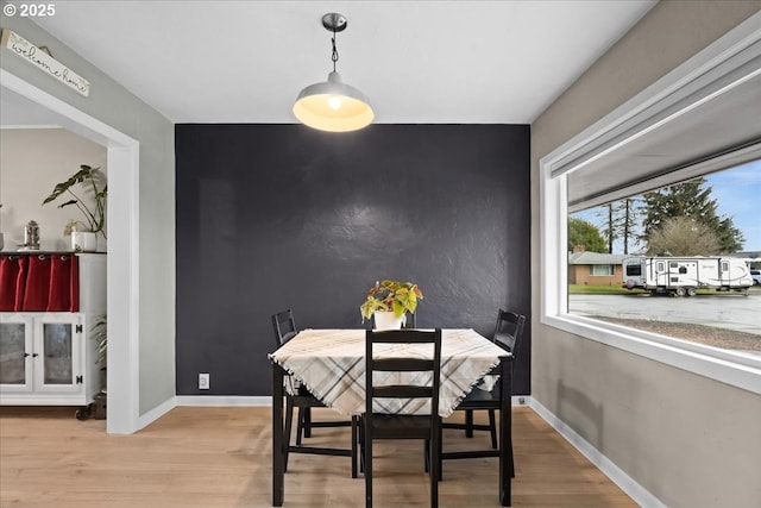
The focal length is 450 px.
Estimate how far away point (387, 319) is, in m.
2.975
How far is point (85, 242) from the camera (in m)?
3.941
